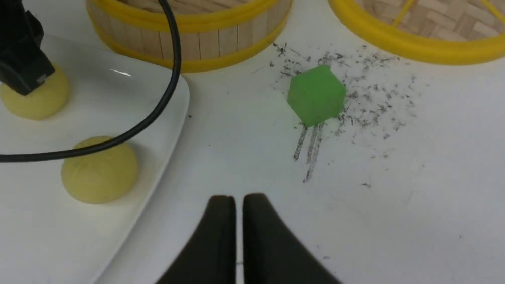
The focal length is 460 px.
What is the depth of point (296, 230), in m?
0.34
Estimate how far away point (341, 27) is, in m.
0.48
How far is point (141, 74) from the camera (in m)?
0.42
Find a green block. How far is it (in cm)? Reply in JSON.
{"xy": [317, 90], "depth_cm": 38.2}
